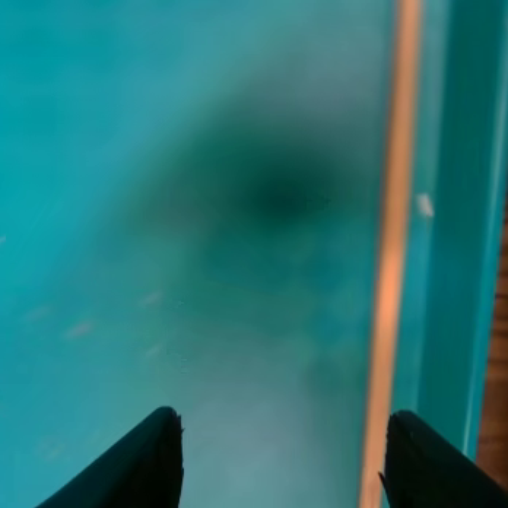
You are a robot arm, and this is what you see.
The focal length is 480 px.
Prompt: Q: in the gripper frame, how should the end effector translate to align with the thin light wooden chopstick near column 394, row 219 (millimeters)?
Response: 33 mm to the right; 24 mm up.

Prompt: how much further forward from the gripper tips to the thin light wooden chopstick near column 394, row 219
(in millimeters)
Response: 62 mm.

